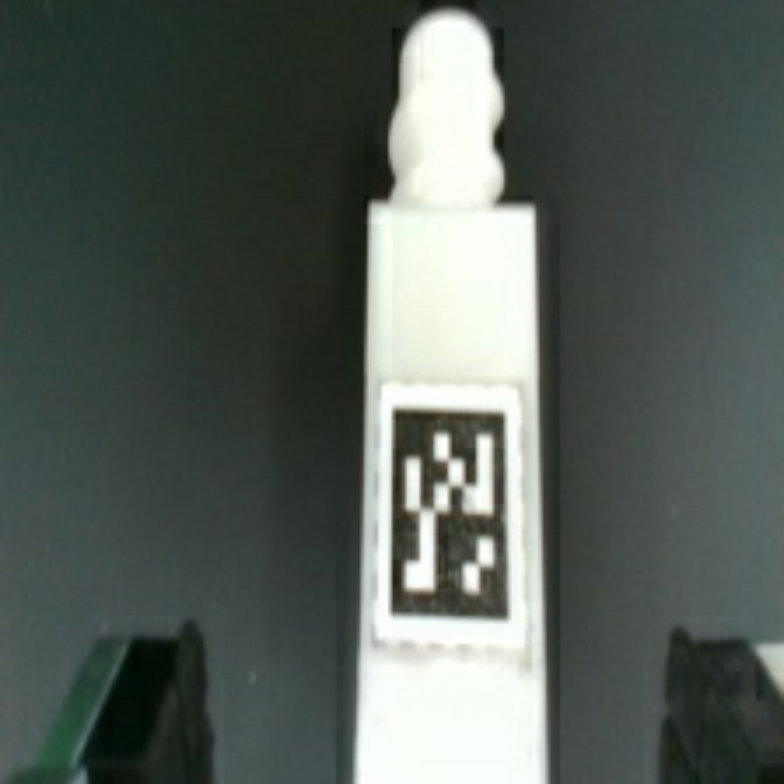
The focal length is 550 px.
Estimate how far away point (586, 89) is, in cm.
13.9
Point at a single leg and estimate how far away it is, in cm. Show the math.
Location: (456, 386)
Edge pixels: (365, 397), (537, 397)
Span in the image = 537 − 365 = 172 px
Actual span ≈ 3.0 cm
Depth = focal length × actual span ÷ span in the image = 550 × 3.0 ÷ 172 = 9.6 cm
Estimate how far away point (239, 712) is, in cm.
11.8
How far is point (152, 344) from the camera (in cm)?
13.1
